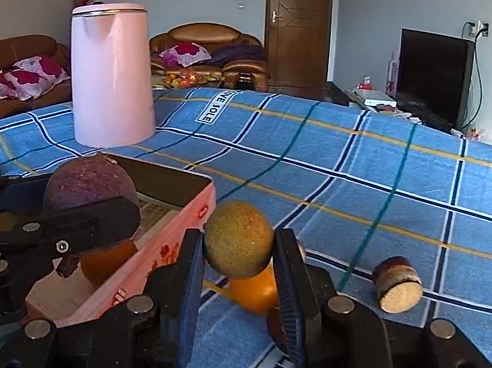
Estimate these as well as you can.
If the robot picked up the orange fruit located at (x=254, y=293), it would carry it to the tall pink plastic kettle by moving it to the left in the frame.
If the tall pink plastic kettle were picked up and set down at the brown fruit located at (x=236, y=230), it would have traveled across the image to the right.
Vertical direction in the photo, the orange fruit located at (x=254, y=293) to the tall pink plastic kettle: up.
Considering only the image's vertical axis, the way the brown fruit located at (x=236, y=230) lies from the orange fruit located at (x=254, y=293) is up.
the tall pink plastic kettle is the destination; in depth from the camera, the brown fruit located at (x=236, y=230) goes farther
the orange fruit located at (x=254, y=293) is the destination; in depth from the camera, the tall pink plastic kettle goes closer
